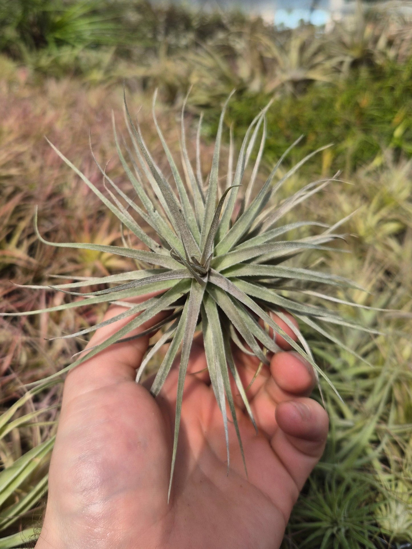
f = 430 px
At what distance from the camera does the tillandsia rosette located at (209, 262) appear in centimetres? 15.0 centimetres
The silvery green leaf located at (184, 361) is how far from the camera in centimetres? 14.1 centimetres
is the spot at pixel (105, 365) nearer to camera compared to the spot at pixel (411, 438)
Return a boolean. True
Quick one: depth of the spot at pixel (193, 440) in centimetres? 17.2 centimetres
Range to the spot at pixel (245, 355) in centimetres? 19.2 centimetres
